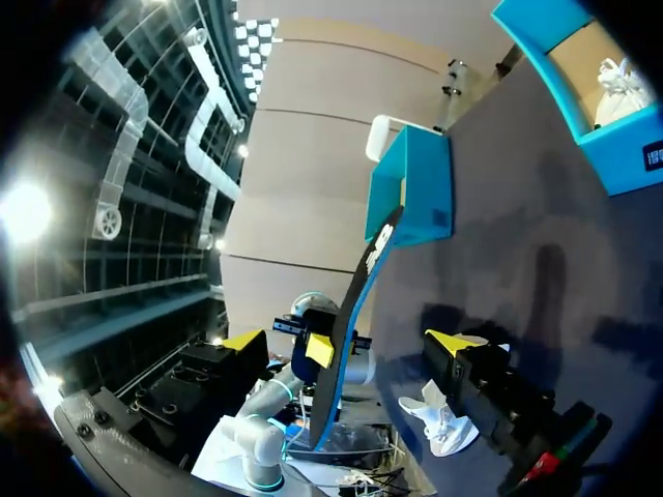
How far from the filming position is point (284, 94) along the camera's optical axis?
1584 mm

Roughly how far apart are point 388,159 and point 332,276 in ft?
4.101

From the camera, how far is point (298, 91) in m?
1.583

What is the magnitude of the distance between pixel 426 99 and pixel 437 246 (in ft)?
6.488

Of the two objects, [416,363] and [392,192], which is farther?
[392,192]

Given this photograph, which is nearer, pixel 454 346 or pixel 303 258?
pixel 454 346

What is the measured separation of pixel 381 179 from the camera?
86.0 cm

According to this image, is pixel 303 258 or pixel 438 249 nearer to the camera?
pixel 438 249

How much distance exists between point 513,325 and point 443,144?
50.1cm

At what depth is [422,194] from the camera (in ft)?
1.622

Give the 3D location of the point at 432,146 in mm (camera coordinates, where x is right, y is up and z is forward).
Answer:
(237, 297, 513)

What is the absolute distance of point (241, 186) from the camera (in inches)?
70.93

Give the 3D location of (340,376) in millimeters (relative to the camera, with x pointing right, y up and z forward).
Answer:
(-5, -97, 155)

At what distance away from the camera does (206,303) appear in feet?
17.108

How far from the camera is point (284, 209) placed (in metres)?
1.846

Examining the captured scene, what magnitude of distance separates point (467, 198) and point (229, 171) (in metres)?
6.221

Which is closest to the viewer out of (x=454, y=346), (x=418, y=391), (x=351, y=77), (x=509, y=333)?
(x=454, y=346)

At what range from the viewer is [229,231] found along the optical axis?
169.7 centimetres

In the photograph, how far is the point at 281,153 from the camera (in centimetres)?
178.4

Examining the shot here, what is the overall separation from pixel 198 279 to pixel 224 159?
3.374 meters

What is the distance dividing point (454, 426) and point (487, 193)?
45.7 cm

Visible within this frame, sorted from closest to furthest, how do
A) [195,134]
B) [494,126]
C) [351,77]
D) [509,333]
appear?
[509,333]
[494,126]
[351,77]
[195,134]

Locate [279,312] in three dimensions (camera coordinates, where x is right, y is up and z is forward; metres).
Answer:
(-0.626, -0.538, 1.922)
